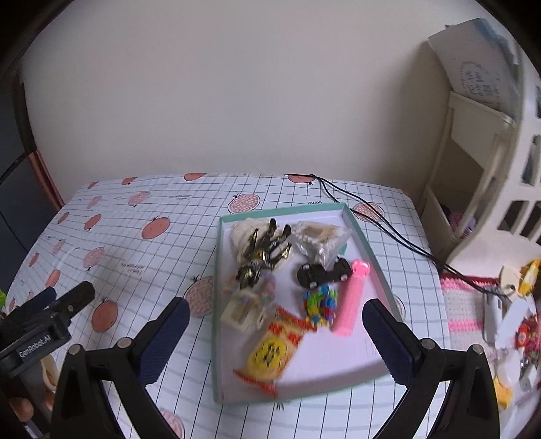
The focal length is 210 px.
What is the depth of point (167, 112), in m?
0.448
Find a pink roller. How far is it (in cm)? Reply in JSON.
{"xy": [351, 297], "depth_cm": 23.9}
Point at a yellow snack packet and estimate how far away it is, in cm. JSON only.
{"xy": [274, 351], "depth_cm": 20.0}
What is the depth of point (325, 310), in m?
0.220
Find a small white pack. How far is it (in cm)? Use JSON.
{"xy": [241, 310], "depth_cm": 23.4}
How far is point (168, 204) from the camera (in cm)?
44.6
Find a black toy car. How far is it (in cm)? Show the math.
Pixel: (323, 271)
Endpoints: (297, 279), (350, 266)
Size in the image = √((350 - 297)² + (279 - 266)²) = 55 px
True size ≈ 7.4 cm
Depth = focal length × true size / size in the image = 210 × 7.4 / 55 = 28.3 cm
